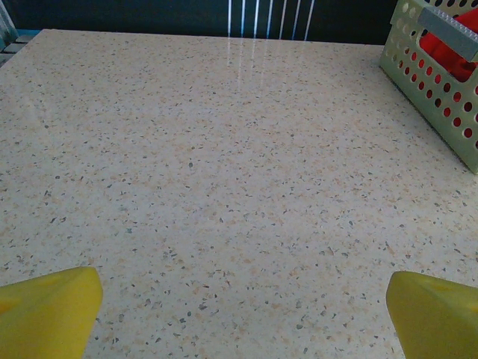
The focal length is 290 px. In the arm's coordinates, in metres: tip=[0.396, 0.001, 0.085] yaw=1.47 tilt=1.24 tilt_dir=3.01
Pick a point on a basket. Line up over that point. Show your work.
Basket: pixel (447, 101)
Going straight down, the gripper lands at: (232, 347)
Offset right in the image ≈ 0.184 m
Offset up in the image ≈ 0.188 m
Image right, in the arm's axes = (cos(yaw), sin(yaw)) = (cos(1.47), sin(1.47)) = (0.101, 0.995)
Image up, in the arm's axes = (-sin(yaw), cos(yaw)) = (-0.995, 0.101)
Move = offset right * image right + offset up * image up = 0.184 * (0.101, 0.995) + 0.188 * (-0.995, 0.101) = (-0.168, 0.202) m
Goal = tip + move = (0.396, 0.001) + (-0.168, 0.202) = (0.228, 0.203) m
Length of the move = sqrt((-0.168)^2 + 0.202^2) = 0.263 m
Lined up before moving (within 0.02 m)? 0.263 >= 0.02, so no
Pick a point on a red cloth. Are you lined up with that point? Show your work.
Red cloth: pixel (461, 69)
Going straight down, the gripper lands at: (232, 347)
Offset right in the image ≈ 0.187 m
Offset up in the image ≈ 0.200 m
Image right, in the arm's axes = (cos(yaw), sin(yaw)) = (cos(1.47), sin(1.47)) = (0.101, 0.995)
Image up, in the arm's axes = (-sin(yaw), cos(yaw)) = (-0.995, 0.101)
Move = offset right * image right + offset up * image up = 0.187 * (0.101, 0.995) + 0.200 * (-0.995, 0.101) = (-0.180, 0.206) m
Goal = tip + move = (0.396, 0.001) + (-0.180, 0.206) = (0.216, 0.207) m
Length of the move = sqrt((-0.180)^2 + 0.206^2) = 0.274 m
Lined up (within 0.02 m)? 0.274 >= 0.02, so no
